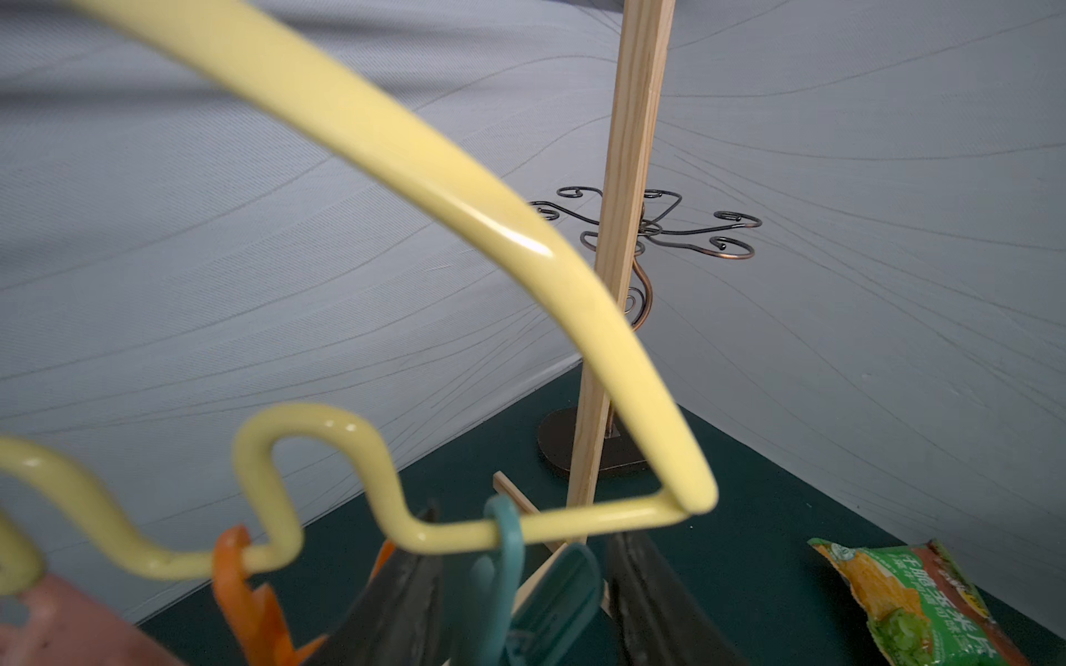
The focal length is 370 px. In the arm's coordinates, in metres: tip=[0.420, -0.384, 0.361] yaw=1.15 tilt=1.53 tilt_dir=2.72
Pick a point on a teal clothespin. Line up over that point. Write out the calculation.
Teal clothespin: pixel (497, 567)
Where the gripper would land: (527, 533)
Error right in the picture ≈ -0.006 m
Error up in the picture ≈ -0.014 m
Picture right, in the arm's axes = (cos(yaw), sin(yaw)) = (cos(1.15), sin(1.15)) = (0.408, 0.913)
Picture up, in the arm's axes = (-sin(yaw), cos(yaw)) = (-0.913, 0.408)
Move = error right × picture right + error up × picture up = -0.006 × (0.408, 0.913) + (-0.014) × (-0.913, 0.408) = (0.010, -0.011) m
Goal = tip + move = (0.420, -0.384) + (0.010, -0.011) = (0.430, -0.395) m
Distance to move = √(0.010² + (-0.011)²) = 0.015 m
Already lined up (within 0.02 m)? 0.015 < 0.02, so yes
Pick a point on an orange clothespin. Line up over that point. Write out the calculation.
Orange clothespin: pixel (250, 606)
Where the gripper would land: (527, 533)
Error right in the picture ≈ -0.060 m
Error up in the picture ≈ -0.016 m
Picture right, in the arm's axes = (cos(yaw), sin(yaw)) = (cos(1.15), sin(1.15)) = (0.408, 0.913)
Picture up, in the arm's axes = (-sin(yaw), cos(yaw)) = (-0.913, 0.408)
Move = error right × picture right + error up × picture up = -0.060 × (0.408, 0.913) + (-0.016) × (-0.913, 0.408) = (-0.010, -0.061) m
Goal = tip + move = (0.420, -0.384) + (-0.010, -0.061) = (0.410, -0.445) m
Distance to move = √((-0.010)² + (-0.061)²) = 0.062 m
Already lined up (within 0.02 m)? 0.062 ≥ 0.02, so no
